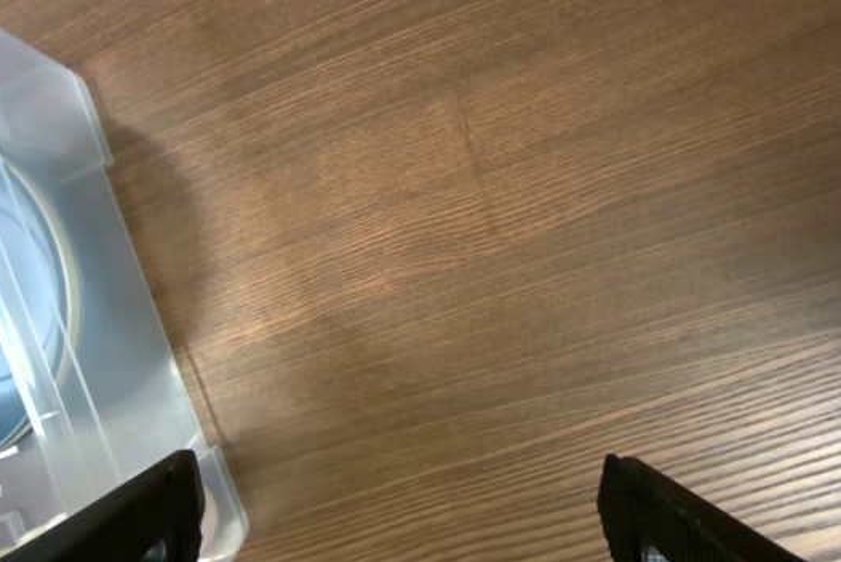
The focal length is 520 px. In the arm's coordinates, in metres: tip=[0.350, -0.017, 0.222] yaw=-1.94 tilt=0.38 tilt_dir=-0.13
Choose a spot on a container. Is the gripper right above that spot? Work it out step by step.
Container: at (5, 122)
Going straight down, the gripper lands at: (450, 320)
Error right in the image ~ -0.229 m
Error up in the image ~ 0.109 m
Image right, in the arm's axes = (cos(yaw), sin(yaw)) = (cos(-1.94), sin(-1.94)) = (-0.361, -0.933)
Image up, in the arm's axes = (-sin(yaw), cos(yaw)) = (0.933, -0.361)
Move = error right * image right + error up * image up = -0.229 * (-0.361, -0.933) + 0.109 * (0.933, -0.361) = (0.184, 0.174) m
New position = tip + move = (0.350, -0.017) + (0.184, 0.174) = (0.534, 0.157) m
Distance to move = sqrt(0.184**2 + 0.174**2) = 0.253 m
Lined up (within 0.02 m)? 0.253 >= 0.02, so no
